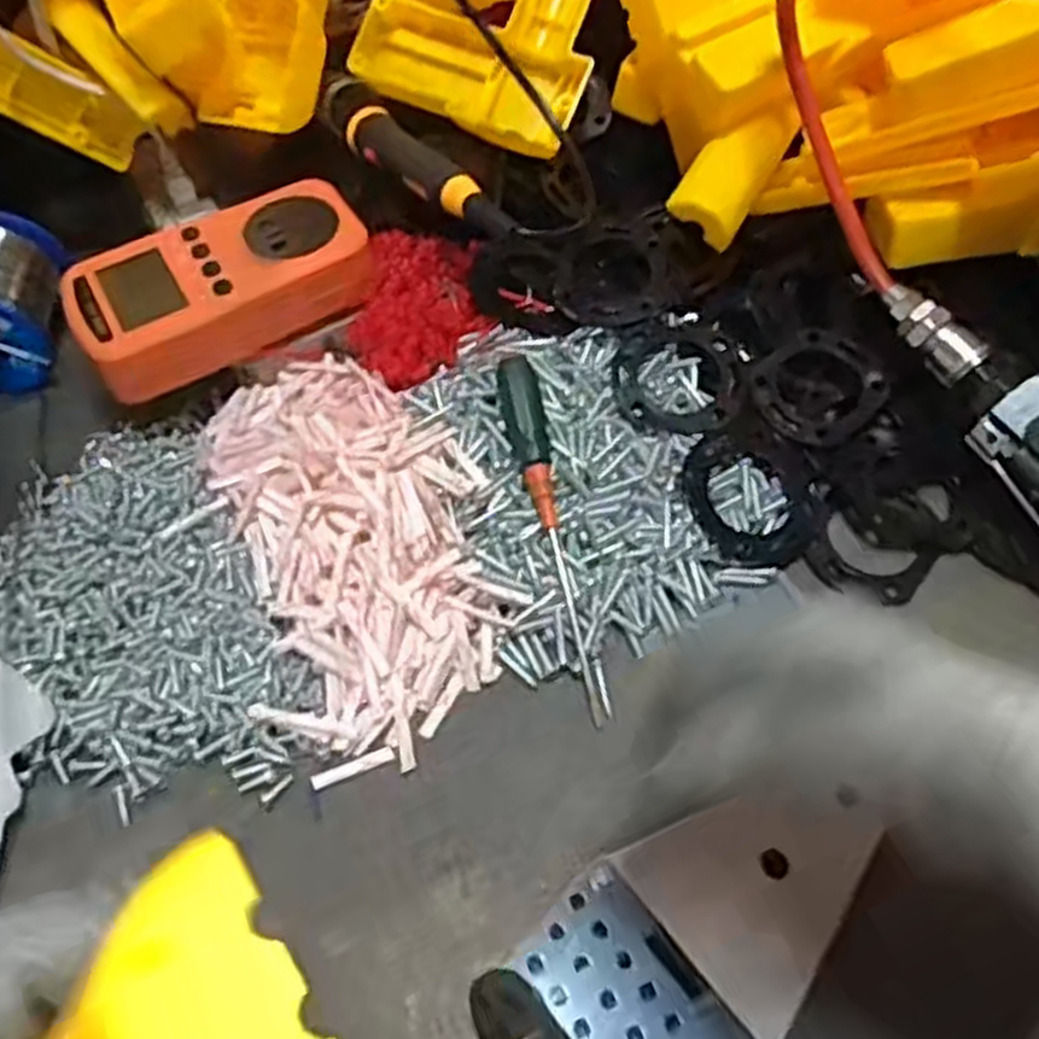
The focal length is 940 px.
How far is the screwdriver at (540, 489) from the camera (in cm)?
37.3
